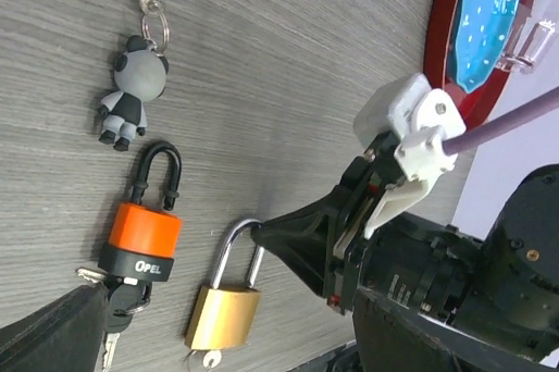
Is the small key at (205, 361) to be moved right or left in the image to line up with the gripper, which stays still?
right
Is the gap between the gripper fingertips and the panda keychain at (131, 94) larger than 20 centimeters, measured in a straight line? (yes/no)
No.
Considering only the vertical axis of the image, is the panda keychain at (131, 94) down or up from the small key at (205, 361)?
up
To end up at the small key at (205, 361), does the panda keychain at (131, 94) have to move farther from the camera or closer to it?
farther
